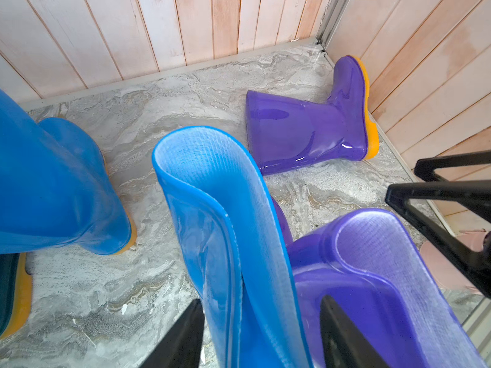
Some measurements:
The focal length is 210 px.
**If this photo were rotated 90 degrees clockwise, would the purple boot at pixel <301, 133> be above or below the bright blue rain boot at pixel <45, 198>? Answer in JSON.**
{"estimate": "below"}

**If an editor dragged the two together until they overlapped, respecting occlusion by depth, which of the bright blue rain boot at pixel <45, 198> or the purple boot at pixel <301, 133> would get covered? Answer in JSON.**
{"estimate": "the purple boot"}

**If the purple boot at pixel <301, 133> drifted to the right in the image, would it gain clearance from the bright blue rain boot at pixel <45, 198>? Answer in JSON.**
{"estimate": "yes"}

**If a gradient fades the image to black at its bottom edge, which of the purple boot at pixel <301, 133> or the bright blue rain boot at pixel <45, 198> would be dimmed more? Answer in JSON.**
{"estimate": "the bright blue rain boot"}

